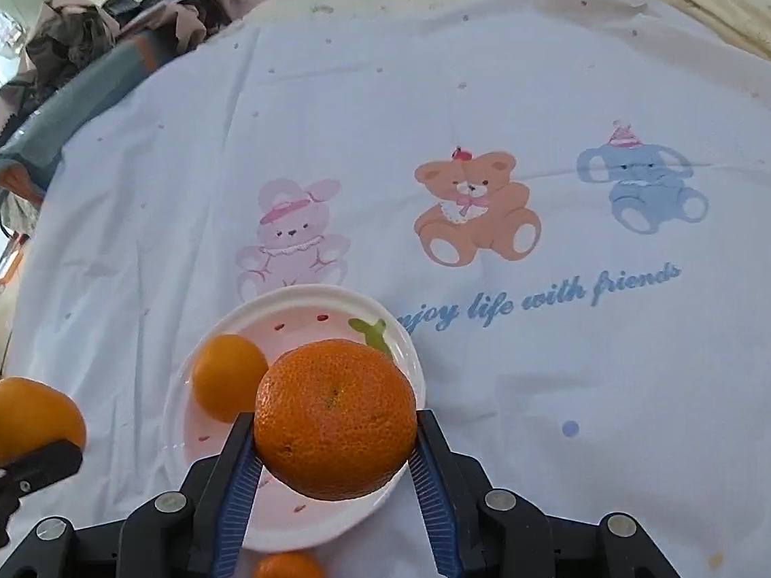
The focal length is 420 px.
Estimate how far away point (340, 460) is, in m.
0.099
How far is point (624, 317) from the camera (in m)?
0.236
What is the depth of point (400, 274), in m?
0.323
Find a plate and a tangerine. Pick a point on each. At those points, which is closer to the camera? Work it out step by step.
Plate: pixel (293, 316), depth ≈ 33.5 cm
Tangerine: pixel (335, 409), depth ≈ 10.2 cm
Compare the depths: 10.2 < 33.5
Closer to the camera: tangerine
